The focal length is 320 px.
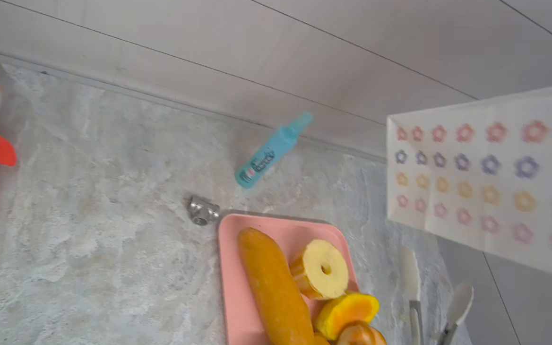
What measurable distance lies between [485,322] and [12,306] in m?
0.900

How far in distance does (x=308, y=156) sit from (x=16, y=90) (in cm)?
54.1

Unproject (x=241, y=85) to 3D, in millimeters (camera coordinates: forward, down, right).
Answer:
(629, -153, -73)

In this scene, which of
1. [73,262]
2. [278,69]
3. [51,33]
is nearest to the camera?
[73,262]

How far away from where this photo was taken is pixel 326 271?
54.0 cm

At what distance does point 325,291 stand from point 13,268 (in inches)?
17.11

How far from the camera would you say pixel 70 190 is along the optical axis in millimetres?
381

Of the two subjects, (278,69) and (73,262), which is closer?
(73,262)

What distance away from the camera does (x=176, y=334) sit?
1.267 ft

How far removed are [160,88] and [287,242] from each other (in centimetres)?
34.5

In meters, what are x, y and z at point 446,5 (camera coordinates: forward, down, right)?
(0.588, -0.233, 0.247)

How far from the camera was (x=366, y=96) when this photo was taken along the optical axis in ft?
2.347

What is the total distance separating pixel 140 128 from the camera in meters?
0.492

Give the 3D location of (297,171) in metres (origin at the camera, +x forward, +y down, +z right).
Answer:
(0.669, 0.002, 0.035)

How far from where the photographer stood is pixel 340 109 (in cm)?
73.7

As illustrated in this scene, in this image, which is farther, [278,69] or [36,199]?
[278,69]

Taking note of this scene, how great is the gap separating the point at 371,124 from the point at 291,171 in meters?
0.239

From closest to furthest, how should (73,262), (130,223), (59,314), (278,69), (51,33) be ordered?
(59,314) → (73,262) → (130,223) → (51,33) → (278,69)

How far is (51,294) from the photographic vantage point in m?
0.316

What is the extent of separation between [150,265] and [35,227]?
0.156m

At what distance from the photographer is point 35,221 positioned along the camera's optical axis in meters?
0.338

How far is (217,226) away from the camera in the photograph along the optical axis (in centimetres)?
50.0

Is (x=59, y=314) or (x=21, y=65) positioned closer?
(x=59, y=314)
